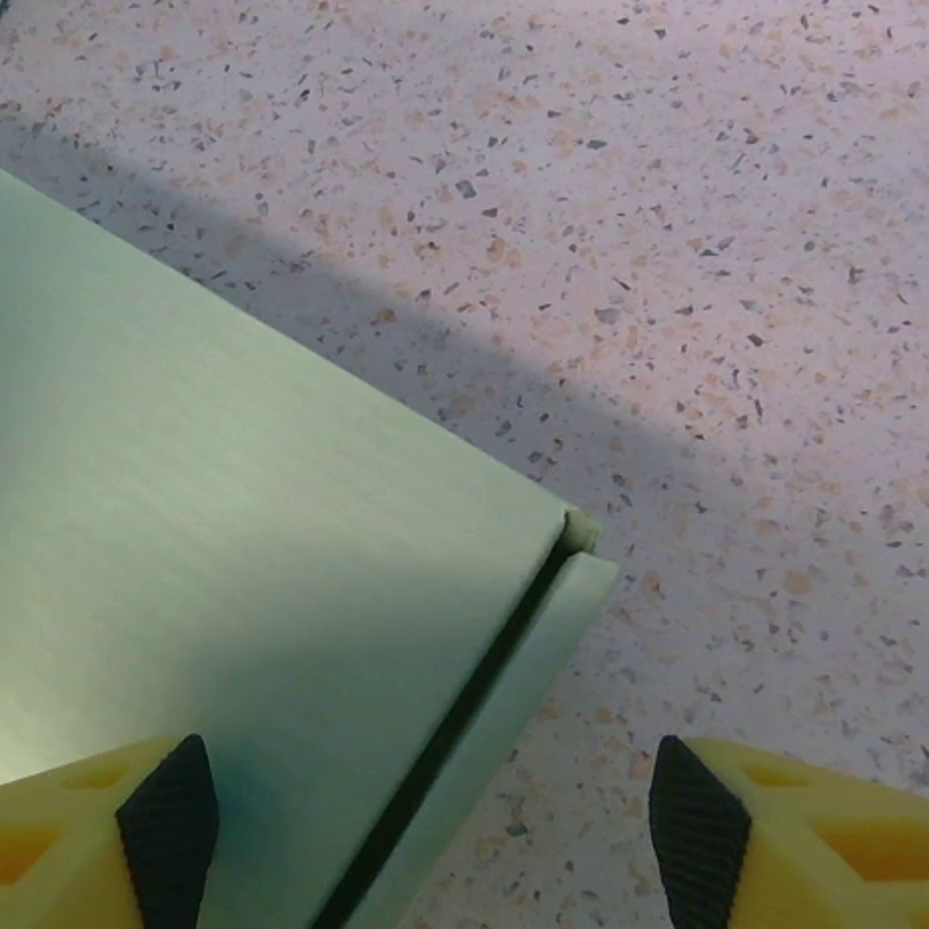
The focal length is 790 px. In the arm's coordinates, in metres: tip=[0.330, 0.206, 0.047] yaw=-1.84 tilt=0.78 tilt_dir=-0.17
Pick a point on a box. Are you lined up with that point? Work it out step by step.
Box: at (136, 502)
Going straight down, the gripper lands at: (430, 778)
Error right in the picture ≈ -0.038 m
Error up in the picture ≈ 0.034 m
Picture right, in the arm's axes = (cos(yaw), sin(yaw)) = (cos(-1.84), sin(-1.84)) = (-0.266, -0.964)
Picture up, in the arm's axes = (-sin(yaw), cos(yaw)) = (0.964, -0.266)
Move = error right * picture right + error up * picture up = -0.038 * (-0.266, -0.964) + 0.034 * (0.964, -0.266) = (0.043, 0.028) m
Target = tip + move = (0.330, 0.206) + (0.043, 0.028) = (0.373, 0.234) m
Distance to move = sqrt(0.043^2 + 0.028^2) = 0.051 m
Lined up (within 0.02 m)? 0.051 >= 0.02, so no
